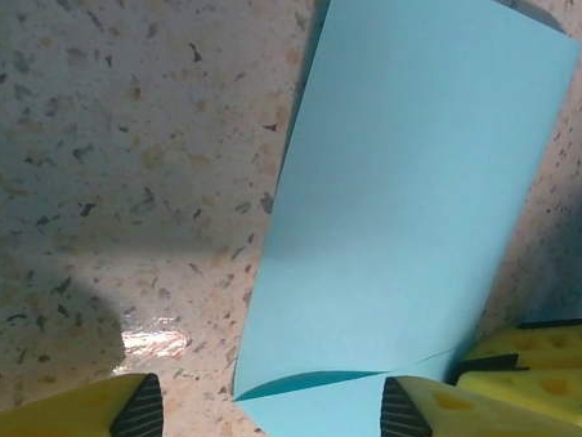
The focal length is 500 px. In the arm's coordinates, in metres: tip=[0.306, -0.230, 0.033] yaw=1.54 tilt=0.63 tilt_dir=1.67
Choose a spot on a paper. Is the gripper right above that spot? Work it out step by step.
Paper: at (437, 87)
Going straight down, the gripper lands at: (211, 339)
Gap right in the image: about 0.065 m
Gap up in the image: about 0.048 m
Image right, in the arm's axes = (cos(yaw), sin(yaw)) = (cos(1.54), sin(1.54)) = (0.031, 1.000)
Image up, in the arm's axes = (-sin(yaw), cos(yaw)) = (-1.000, 0.031)
Move = gap right * image right + gap up * image up = 0.065 * (0.031, 1.000) + 0.048 * (-1.000, 0.031) = (-0.046, 0.066) m
Target = tip + move = (0.306, -0.230) + (-0.046, 0.066) = (0.260, -0.164) m
Distance to move = sqrt((-0.046)^2 + 0.066^2) = 0.080 m
Lined up (within 0.02 m)? 0.080 >= 0.02, so no
